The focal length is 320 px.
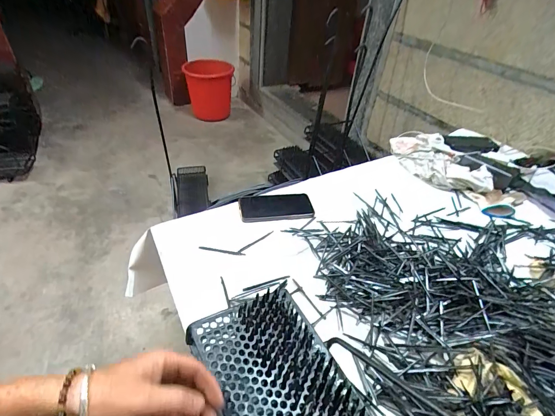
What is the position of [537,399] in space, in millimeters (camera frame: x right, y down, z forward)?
(331, 244, 412)

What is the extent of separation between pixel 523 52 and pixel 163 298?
1499mm

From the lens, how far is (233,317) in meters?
0.422

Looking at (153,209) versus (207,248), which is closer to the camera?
(207,248)

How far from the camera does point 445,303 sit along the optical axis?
554 mm

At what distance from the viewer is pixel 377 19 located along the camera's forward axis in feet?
5.075

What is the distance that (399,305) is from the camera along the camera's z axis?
0.538m

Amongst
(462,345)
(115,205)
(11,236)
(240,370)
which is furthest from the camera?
(115,205)

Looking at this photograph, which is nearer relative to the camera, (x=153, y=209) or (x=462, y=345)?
(x=462, y=345)

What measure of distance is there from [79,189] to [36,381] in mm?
1558

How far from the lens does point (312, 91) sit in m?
2.512

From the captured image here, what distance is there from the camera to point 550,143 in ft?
3.246

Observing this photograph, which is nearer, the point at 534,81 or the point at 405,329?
the point at 405,329

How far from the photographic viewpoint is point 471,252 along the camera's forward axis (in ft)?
2.247

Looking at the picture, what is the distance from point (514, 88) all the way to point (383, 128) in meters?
0.595

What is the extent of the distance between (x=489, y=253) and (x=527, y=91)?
2.257 feet

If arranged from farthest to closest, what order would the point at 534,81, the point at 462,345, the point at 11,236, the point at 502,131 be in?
the point at 11,236 → the point at 502,131 → the point at 534,81 → the point at 462,345

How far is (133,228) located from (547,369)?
1.473m

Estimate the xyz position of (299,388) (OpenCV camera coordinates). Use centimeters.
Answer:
(2.5, 20.6, 36.8)

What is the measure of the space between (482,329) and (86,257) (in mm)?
1340

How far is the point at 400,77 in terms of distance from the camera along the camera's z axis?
1520 millimetres

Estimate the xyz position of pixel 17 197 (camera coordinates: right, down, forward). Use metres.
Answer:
(-1.242, -0.051, 1.547)

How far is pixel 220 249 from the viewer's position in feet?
2.030
